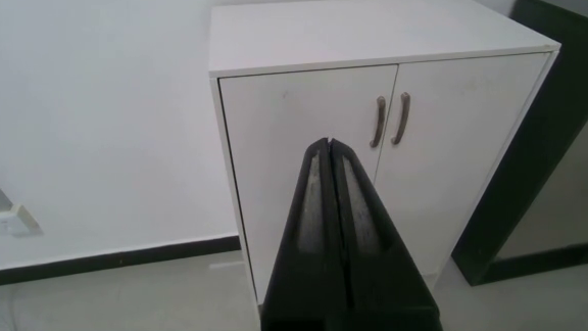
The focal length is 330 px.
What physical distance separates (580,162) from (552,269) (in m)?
0.627

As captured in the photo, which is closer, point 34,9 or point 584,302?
point 34,9

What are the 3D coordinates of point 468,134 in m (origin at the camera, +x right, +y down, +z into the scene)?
(0.324, -0.058, 0.614)

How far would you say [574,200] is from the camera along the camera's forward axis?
0.864 metres

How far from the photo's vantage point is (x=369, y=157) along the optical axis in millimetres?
604

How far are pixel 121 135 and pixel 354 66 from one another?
627mm

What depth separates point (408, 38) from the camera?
20.37 inches

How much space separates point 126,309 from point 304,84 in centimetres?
97.8

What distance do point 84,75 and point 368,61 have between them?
0.609 metres

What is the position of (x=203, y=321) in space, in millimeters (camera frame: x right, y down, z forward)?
(-276, 478, 1035)

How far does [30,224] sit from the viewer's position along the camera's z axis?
3.153 ft

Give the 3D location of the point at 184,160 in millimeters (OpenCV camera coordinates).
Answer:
(-295, -12, 915)

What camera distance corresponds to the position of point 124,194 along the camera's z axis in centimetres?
96.1

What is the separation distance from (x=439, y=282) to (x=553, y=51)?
0.836 metres

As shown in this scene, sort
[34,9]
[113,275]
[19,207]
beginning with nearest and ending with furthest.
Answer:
[34,9] < [19,207] < [113,275]

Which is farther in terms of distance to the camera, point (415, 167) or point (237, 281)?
point (237, 281)

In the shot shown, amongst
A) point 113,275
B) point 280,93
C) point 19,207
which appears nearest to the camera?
point 280,93

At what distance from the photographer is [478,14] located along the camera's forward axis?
0.627 m

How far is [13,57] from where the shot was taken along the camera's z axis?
2.237 ft

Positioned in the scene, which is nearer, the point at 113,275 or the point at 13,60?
the point at 13,60

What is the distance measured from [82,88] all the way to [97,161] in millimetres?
210

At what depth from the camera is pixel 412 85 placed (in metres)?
0.514

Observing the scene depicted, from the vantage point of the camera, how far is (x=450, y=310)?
107.2 centimetres
